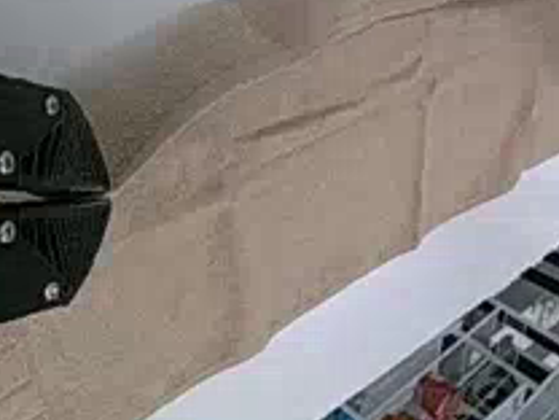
Can you tell how far the spot at pixel (28, 319) is from the camera, in centimeters? Answer: It's 32.7 centimetres away.
I'm trying to figure out if the spot at pixel (143, 265) or the spot at pixel (143, 133) is closer to the camera. Which? Answer: It's the spot at pixel (143, 133).
Looking at this photo, is the spot at pixel (506, 340) or the spot at pixel (458, 30) farther from where the picture was taken? Answer: The spot at pixel (506, 340), I'd say.
How far does the camera sit from the spot at pixel (495, 399), in centimeters? Answer: It's roughly 255.9 centimetres from the lens.
I'd like the distance from the camera to the spot at pixel (288, 25). (Unit: centimeters) Answer: 36.0 centimetres or so.
Length of the straight line joining the spot at pixel (143, 133) and the spot at pixel (458, 30), in centimeters? Answer: Best guess: 29.9 centimetres.
